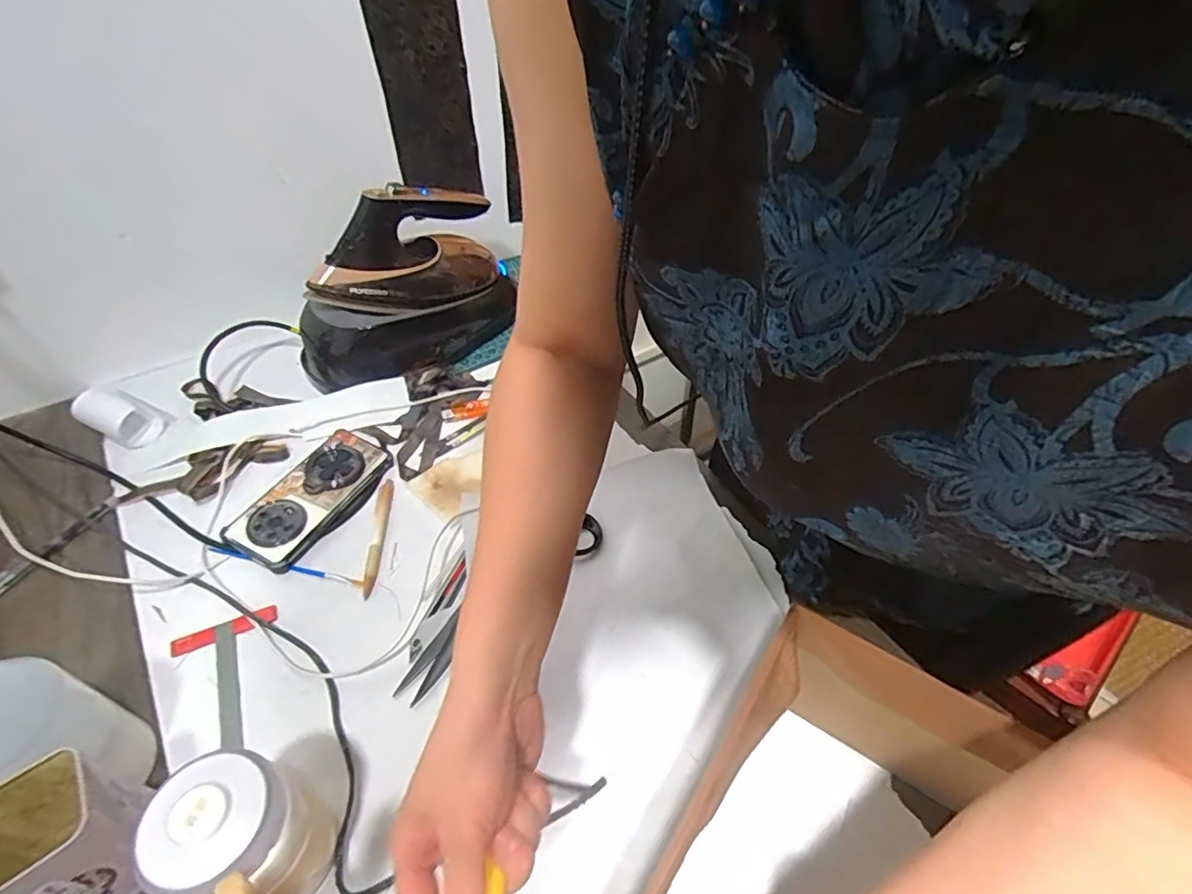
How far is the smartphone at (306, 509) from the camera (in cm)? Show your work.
Opposite edges: (249, 558), (380, 446)
Physical span across the line of sight ≈ 18.9 cm
Span in the image = sqrt((380 - 249)^2 + (558 - 446)^2) = 172 px
Focal length ≈ 590 px
Distance = focal length * physical span / span in the image = 590 * 18.9 / 172 = 64.8 cm
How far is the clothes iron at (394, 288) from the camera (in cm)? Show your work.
Opposite edges: (304, 289), (516, 289)
Physical span across the line of sight ≈ 28.6 cm
Span in the image = 516 - 304 = 212 px
Distance = focal length * physical span / span in the image = 590 * 28.6 / 212 = 79.6 cm
